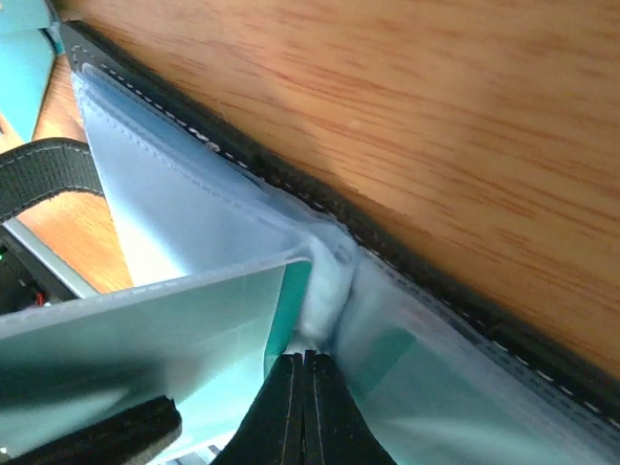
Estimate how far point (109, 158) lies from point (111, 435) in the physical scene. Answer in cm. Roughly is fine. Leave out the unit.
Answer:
6
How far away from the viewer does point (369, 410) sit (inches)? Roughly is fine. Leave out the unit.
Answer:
3
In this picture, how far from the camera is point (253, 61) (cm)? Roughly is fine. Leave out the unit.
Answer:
6
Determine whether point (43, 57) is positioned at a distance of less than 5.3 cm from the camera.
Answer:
No.
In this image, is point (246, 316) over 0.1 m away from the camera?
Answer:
No.
